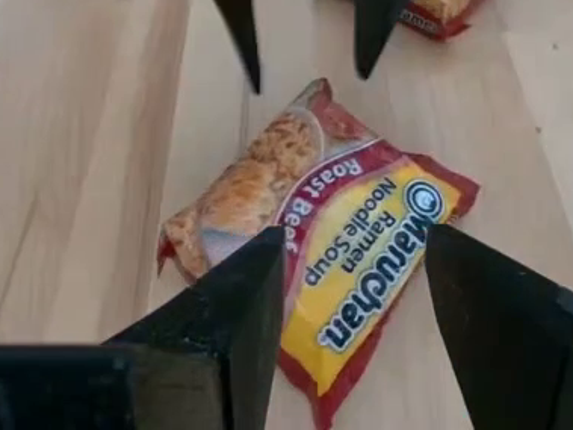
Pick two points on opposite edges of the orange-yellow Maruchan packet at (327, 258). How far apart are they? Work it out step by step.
Physical size: about 9.9 cm
Edge pixels: (215, 181), (393, 303)
Apparent size = sqrt((393 - 215)^2 + (303 - 181)^2) = 216 px
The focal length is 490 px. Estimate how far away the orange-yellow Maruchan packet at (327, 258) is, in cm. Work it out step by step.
Depth = focal length * physical size / apparent size = 490 * 9.9 / 216 = 22.5 cm
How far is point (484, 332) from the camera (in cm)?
7.9
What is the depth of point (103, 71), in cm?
32.3
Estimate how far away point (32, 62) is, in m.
0.33
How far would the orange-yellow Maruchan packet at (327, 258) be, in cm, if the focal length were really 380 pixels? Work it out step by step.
Depth = focal length * physical size / apparent size = 380 * 9.9 / 216 = 17.4 cm
